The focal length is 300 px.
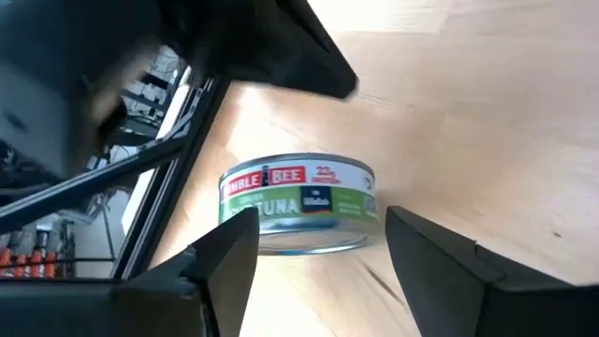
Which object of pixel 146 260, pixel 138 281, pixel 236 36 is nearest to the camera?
pixel 138 281

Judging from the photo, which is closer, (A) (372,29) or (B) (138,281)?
(B) (138,281)

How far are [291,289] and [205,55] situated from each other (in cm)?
16.5

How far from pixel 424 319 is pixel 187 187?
1.152ft

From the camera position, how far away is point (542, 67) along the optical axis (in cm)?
14.0

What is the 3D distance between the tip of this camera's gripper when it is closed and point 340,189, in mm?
24

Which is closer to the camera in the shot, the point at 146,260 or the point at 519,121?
the point at 519,121

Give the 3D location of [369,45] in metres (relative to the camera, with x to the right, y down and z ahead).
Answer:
(0.054, -0.091, 0.225)

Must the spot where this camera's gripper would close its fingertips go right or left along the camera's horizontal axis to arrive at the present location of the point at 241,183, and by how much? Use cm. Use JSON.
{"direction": "left", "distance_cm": 3.5}

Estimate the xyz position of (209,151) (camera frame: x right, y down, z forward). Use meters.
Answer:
(-0.105, -0.021, 0.373)

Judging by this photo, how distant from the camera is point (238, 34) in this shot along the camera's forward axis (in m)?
0.117

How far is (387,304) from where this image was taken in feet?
0.533

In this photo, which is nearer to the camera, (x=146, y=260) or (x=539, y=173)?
(x=539, y=173)

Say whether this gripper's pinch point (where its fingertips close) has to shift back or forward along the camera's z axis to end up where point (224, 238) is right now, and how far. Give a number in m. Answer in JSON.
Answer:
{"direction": "back", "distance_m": 0.031}

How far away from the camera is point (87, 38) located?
0.068 meters

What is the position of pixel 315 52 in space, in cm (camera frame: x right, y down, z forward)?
(0.9, -5.1, 13.5)

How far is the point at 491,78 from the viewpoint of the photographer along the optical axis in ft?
0.508

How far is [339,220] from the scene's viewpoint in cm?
12.4

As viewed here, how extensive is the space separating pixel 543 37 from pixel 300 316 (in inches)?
8.11

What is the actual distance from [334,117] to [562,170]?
13.9 cm

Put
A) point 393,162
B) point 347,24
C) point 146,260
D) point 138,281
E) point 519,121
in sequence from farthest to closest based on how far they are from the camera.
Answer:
point 146,260
point 347,24
point 393,162
point 519,121
point 138,281

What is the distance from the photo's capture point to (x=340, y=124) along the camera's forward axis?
8.85 inches

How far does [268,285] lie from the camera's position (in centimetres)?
23.5

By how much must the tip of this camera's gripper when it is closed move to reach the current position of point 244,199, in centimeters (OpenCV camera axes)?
(-3.2, -0.5, 2.3)

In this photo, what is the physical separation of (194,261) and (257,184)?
6.6 cm

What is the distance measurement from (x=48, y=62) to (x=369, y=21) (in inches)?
8.56

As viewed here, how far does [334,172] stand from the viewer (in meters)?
0.132
